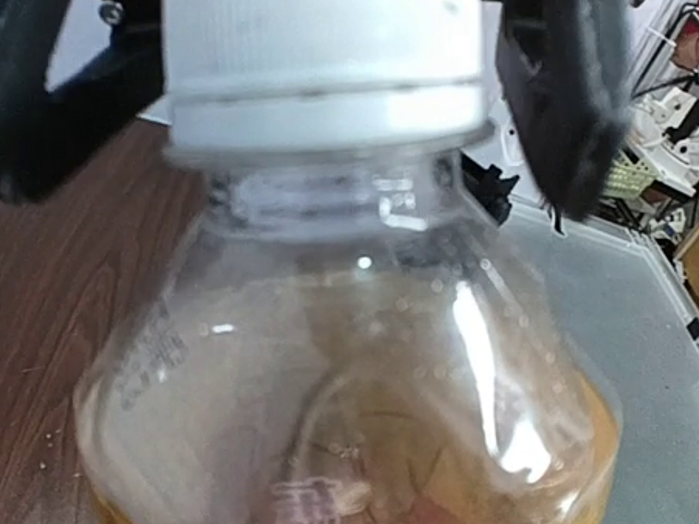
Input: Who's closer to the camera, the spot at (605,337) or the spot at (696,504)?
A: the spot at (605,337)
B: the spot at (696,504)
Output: B
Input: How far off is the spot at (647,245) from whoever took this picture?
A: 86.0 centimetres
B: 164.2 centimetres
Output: A
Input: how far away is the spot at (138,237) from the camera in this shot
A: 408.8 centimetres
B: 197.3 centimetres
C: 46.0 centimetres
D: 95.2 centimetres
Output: C
